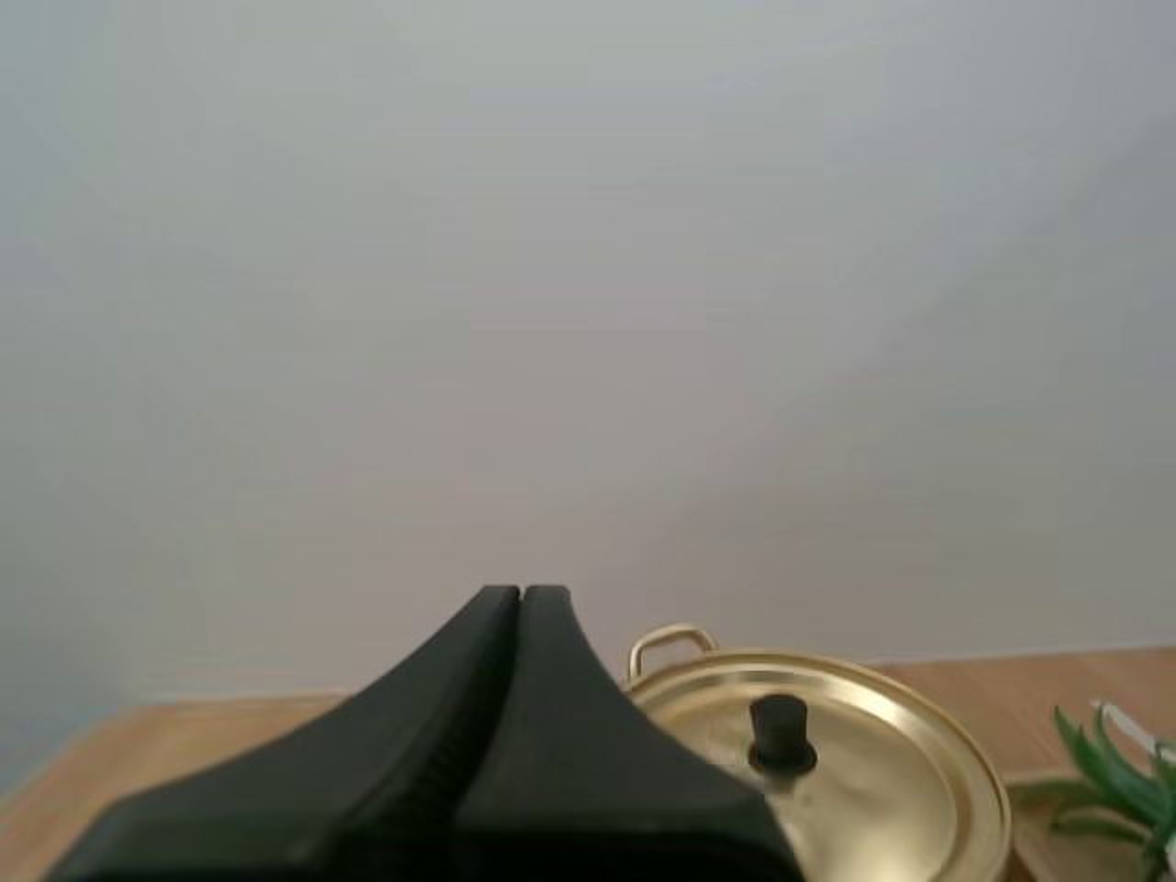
> Looking at the picture, what's the actual width of the black knob?
0.8 inches.
> Depth estimate for the black knob, please.
11.3 inches.
> The black knob: how long?
1.2 inches.
